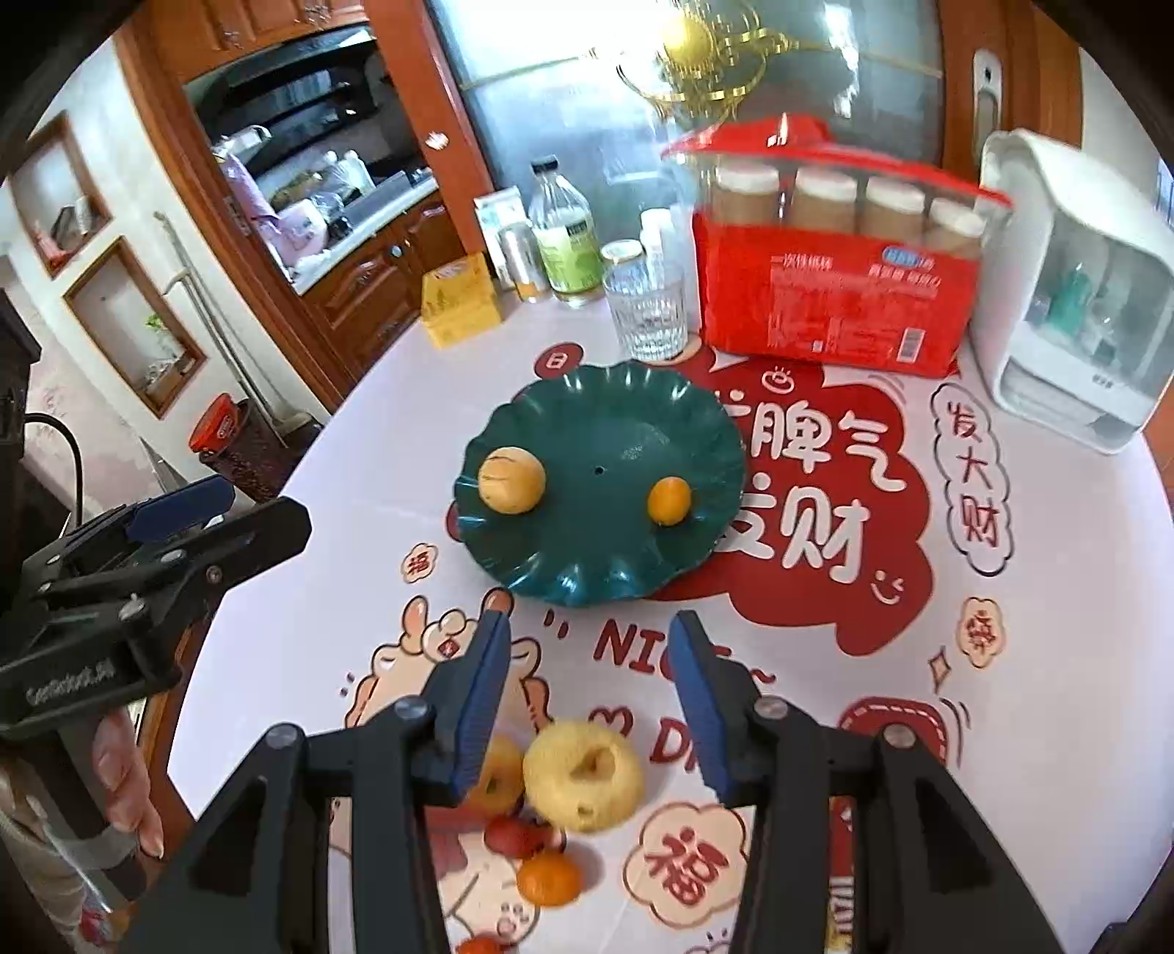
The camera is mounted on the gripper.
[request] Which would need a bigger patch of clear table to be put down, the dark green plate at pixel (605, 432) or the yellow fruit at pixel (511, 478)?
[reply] the dark green plate
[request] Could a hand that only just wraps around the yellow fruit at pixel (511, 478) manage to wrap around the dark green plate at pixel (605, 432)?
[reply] no
